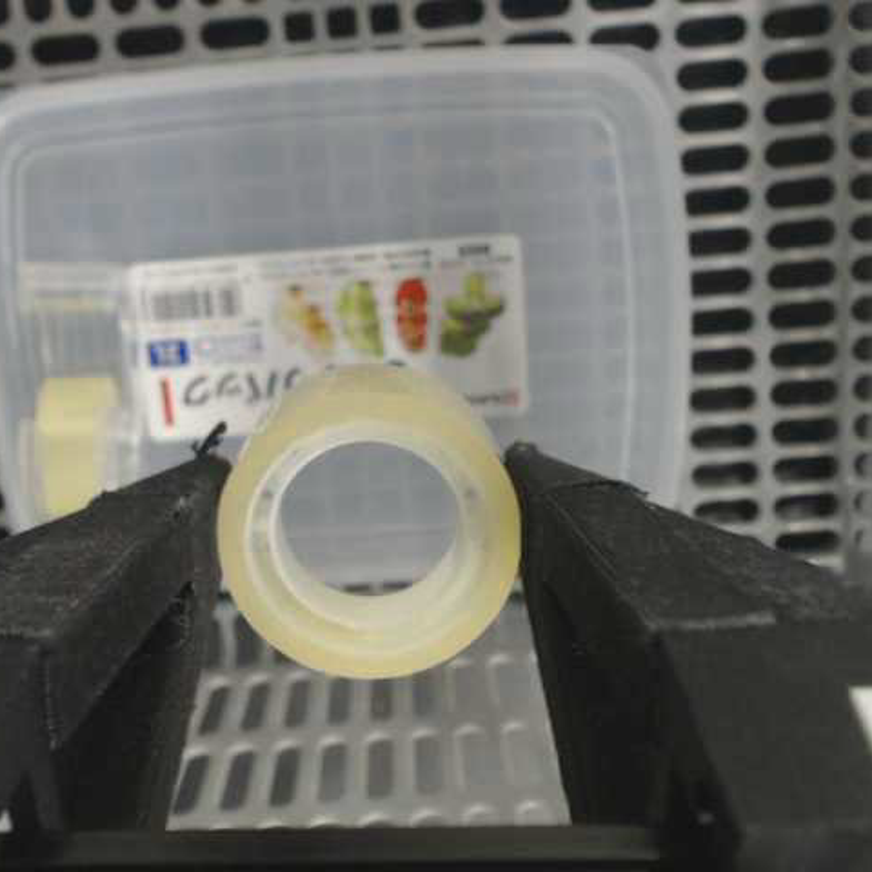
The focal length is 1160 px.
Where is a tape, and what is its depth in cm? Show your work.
Pixel: (333, 631)
Edge pixels: (218, 521), (518, 521)
Span in the image = 518 - 218 = 300 px
True span ≈ 3.9 cm
Depth = focal length · true span / span in the image = 1160 · 3.9 / 300 = 15.1 cm
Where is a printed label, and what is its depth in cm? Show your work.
Pixel: (227, 327)
Edge pixels: (138, 352), (524, 323)
Span in the image = √((524 - 138)² + (352 - 323)²) = 387 px
True span ≈ 11.4 cm
Depth = focal length · true span / span in the image = 1160 · 11.4 / 387 = 34.2 cm
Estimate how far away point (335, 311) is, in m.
0.34
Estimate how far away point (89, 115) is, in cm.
32.6
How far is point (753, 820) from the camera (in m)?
0.07
